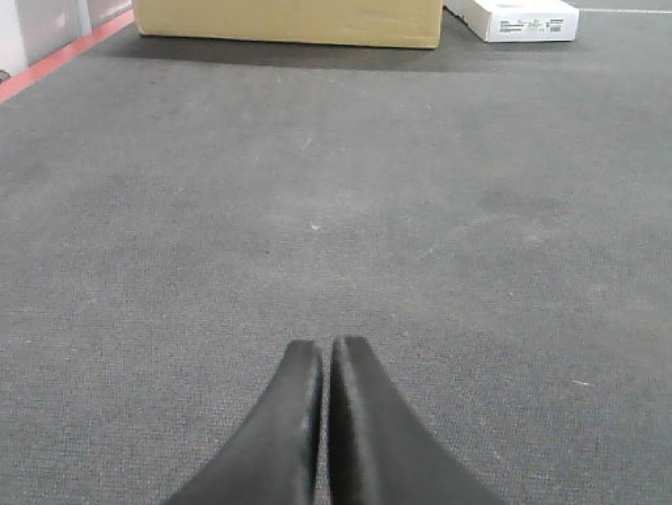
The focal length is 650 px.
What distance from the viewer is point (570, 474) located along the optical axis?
0.972ft

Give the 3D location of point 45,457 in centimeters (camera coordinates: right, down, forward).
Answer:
(-13.1, 9.2, 29.8)

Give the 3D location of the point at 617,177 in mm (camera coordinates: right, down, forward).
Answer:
(243, -65, 563)

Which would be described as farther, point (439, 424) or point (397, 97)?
point (397, 97)

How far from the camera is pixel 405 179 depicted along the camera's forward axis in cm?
55.8

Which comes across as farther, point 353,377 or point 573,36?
point 573,36

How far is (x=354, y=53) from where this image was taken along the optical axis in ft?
3.004

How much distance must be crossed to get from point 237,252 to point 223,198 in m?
0.086

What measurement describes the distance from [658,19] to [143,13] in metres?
0.881

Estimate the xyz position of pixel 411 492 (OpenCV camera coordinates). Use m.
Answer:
(0.008, 0.026, 0.073)

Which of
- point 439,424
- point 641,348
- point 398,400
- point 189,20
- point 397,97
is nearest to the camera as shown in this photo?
point 398,400

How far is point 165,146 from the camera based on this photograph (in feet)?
2.011

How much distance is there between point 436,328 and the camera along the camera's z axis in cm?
38.1

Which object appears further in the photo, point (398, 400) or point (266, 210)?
point (266, 210)

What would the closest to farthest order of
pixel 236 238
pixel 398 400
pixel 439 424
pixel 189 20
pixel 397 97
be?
pixel 398 400 → pixel 439 424 → pixel 236 238 → pixel 397 97 → pixel 189 20

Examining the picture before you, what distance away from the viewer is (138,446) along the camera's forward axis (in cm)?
30.3

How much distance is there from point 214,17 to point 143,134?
0.384 metres

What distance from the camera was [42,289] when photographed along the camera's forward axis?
0.408m

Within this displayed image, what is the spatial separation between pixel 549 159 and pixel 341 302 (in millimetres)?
299

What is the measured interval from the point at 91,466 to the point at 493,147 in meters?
0.462

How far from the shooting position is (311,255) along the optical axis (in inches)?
17.59

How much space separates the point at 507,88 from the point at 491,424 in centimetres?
56.0

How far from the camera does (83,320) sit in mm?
381
